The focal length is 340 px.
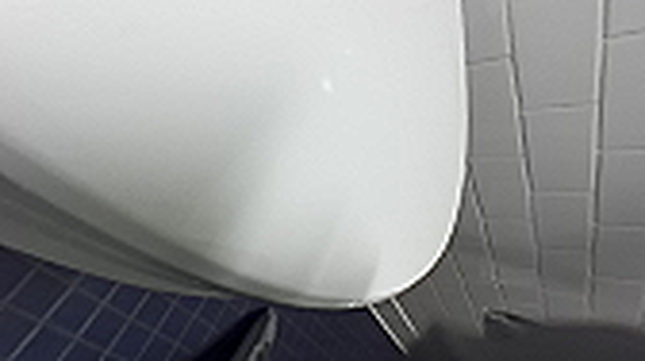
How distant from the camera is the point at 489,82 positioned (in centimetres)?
40.3

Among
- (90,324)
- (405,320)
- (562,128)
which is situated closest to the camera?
(562,128)

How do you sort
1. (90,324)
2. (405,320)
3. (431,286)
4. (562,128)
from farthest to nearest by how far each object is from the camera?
(405,320)
(431,286)
(90,324)
(562,128)

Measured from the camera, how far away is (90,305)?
501 mm

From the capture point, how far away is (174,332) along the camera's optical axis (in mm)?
603

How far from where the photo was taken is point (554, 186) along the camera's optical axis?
0.49 metres

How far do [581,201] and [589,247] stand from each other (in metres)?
0.12

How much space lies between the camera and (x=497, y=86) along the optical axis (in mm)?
403

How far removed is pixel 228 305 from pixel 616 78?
69.4cm

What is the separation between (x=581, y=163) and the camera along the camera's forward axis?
0.44 metres

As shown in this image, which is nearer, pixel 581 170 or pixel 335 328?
pixel 581 170

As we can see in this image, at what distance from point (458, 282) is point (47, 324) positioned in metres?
0.80

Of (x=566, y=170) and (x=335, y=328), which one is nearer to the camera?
(x=566, y=170)

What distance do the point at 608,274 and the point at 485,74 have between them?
1.507ft

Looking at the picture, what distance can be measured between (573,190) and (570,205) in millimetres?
38

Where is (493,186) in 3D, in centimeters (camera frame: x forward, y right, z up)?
(53.3, 27.4, 0.6)

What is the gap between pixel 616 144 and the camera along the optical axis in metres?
0.40

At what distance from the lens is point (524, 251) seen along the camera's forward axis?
63.2cm

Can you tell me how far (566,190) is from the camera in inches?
19.08

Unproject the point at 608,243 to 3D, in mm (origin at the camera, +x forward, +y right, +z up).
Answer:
(535, 458, -84)

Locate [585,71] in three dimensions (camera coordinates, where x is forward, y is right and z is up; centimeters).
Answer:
(35.3, 27.8, 12.4)

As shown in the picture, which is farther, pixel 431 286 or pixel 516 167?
pixel 431 286

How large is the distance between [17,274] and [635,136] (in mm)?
765
